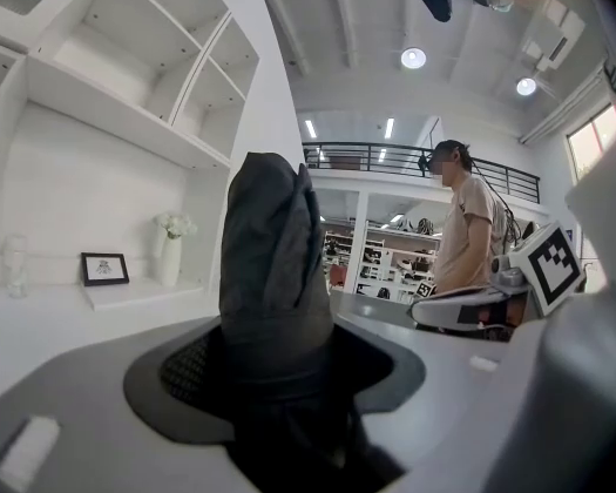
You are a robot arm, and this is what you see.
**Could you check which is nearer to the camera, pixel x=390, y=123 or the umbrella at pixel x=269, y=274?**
The umbrella at pixel x=269, y=274.

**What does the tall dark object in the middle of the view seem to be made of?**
It seems to be made of black fabric.

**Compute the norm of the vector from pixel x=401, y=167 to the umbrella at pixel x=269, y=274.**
5.05 m.

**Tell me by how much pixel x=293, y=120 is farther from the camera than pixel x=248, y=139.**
0.76 m.

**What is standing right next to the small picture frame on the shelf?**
A white vase holding white flowers is next to the frame.

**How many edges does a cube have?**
Twelve edges

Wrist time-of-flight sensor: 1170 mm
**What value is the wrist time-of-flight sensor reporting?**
The wrist time-of-flight sensor is reporting 1170 mm.

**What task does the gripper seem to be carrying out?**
Handling a folded umbrella

